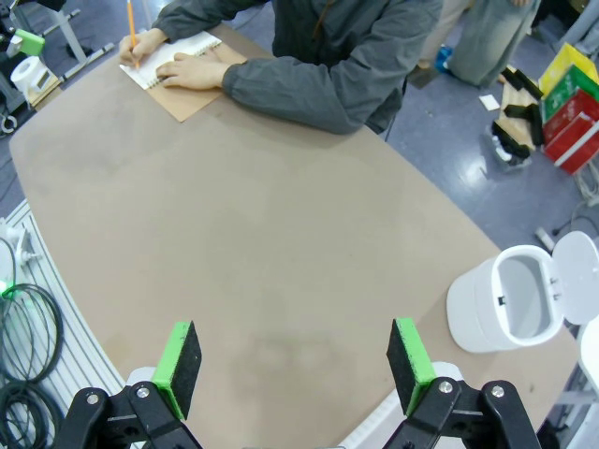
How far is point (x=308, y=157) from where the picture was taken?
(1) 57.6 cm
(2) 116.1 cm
(1)
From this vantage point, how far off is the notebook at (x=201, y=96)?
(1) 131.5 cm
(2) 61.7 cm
(2)
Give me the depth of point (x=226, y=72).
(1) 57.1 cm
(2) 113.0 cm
(1)
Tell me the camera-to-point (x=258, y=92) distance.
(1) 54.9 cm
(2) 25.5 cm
(1)
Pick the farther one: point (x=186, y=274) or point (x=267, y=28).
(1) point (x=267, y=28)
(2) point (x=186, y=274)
(1)
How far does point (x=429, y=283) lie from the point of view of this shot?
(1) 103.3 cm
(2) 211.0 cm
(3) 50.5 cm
(3)
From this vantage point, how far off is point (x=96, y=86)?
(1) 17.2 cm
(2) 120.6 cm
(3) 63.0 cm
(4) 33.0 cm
(3)
